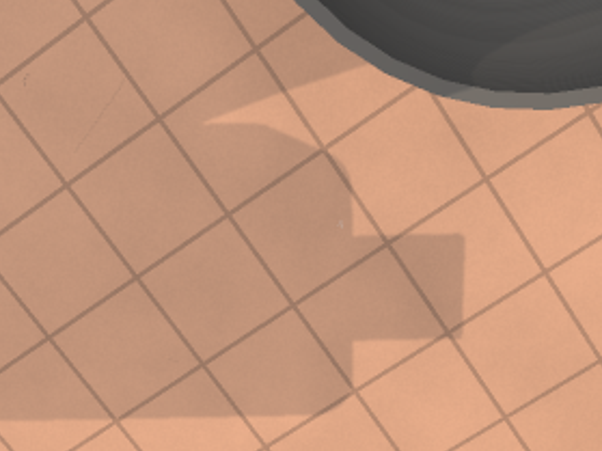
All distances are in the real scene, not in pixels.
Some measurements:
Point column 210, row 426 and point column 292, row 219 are 5.9 cm apart.
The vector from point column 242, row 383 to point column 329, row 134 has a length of 6.6 cm.
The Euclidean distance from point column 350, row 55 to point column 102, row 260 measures 7.7 cm.
